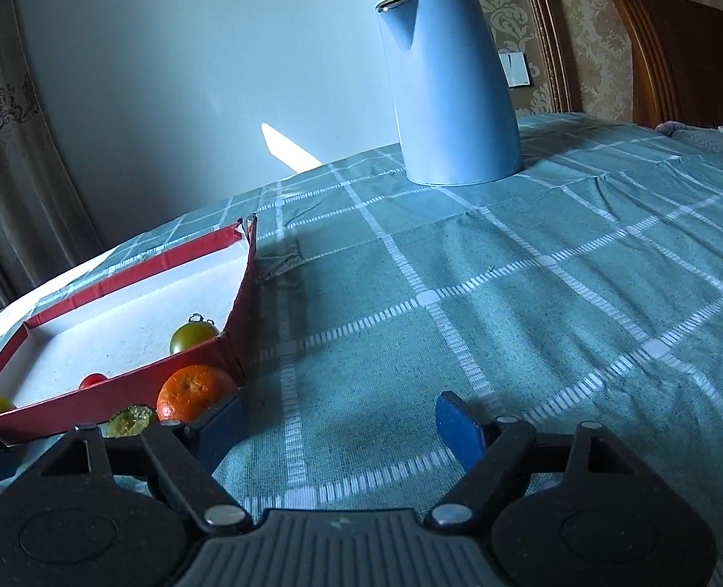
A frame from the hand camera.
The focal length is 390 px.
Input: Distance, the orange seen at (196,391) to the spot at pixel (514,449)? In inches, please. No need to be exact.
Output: 6 in.
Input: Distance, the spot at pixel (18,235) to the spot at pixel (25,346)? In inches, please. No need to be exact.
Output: 33 in.
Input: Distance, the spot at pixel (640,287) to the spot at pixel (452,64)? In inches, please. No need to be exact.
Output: 11 in.
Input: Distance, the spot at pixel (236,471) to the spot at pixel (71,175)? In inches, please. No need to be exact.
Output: 56 in.
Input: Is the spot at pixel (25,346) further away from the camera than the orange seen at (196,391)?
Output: Yes.
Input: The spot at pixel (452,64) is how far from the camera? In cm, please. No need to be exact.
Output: 33 cm.
